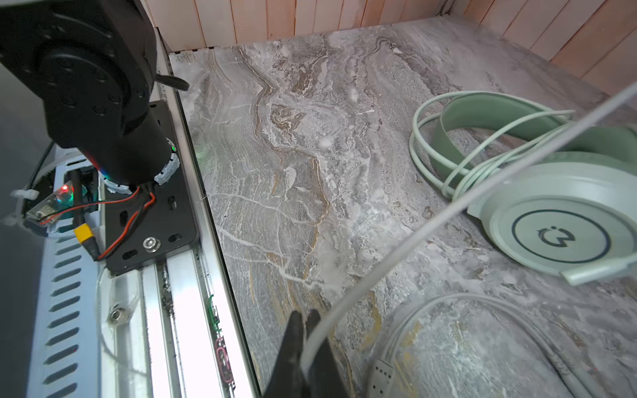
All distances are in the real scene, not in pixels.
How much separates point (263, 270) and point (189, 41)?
1.537 ft

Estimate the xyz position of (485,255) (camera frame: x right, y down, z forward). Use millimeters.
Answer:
(179, 56, 218)

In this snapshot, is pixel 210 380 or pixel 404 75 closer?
pixel 210 380

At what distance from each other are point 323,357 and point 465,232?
23.0 cm

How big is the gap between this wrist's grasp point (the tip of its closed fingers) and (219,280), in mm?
118

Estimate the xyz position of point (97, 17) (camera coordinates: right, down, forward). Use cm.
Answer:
(-10.8, -8.7, 11.7)

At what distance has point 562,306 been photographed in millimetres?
198

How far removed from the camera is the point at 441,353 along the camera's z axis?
17.2 centimetres

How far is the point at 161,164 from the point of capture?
217mm

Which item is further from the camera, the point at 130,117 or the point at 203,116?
the point at 203,116

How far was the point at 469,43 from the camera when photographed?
480mm

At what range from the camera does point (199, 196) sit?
0.229 meters

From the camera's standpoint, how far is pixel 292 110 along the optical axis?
1.023 ft

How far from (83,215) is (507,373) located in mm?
371

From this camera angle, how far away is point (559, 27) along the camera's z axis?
46.6 cm

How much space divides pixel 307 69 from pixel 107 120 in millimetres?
304

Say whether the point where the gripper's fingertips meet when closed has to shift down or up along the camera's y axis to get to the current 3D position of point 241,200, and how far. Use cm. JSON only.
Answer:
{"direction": "up", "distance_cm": 4.5}

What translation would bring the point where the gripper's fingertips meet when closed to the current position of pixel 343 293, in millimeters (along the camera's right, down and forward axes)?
(35, 28, 94)

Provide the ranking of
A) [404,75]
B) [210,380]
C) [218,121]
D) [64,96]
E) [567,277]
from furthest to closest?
[404,75], [218,121], [567,277], [210,380], [64,96]

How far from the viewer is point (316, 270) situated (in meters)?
0.198

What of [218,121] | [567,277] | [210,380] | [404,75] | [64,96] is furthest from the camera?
[404,75]

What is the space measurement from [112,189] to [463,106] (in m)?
0.400

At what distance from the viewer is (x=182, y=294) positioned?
7.13 inches

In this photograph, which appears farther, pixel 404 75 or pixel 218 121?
pixel 404 75

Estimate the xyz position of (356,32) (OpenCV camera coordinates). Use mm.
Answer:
(112, -317, 465)

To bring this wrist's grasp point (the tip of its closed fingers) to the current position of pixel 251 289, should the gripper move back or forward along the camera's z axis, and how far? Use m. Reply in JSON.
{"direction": "forward", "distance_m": 0.092}

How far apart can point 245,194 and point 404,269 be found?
6.68 inches
